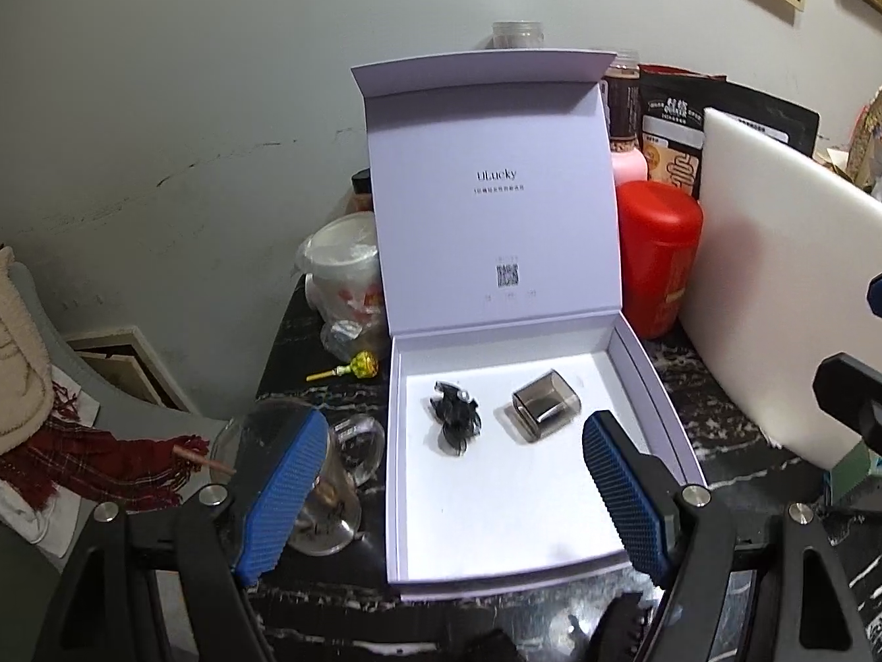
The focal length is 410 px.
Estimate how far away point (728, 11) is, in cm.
36.1
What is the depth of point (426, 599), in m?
0.236
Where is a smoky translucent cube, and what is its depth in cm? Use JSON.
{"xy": [544, 405], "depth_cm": 32.3}
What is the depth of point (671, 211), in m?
0.330
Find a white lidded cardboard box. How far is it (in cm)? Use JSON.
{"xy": [662, 405], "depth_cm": 29.4}
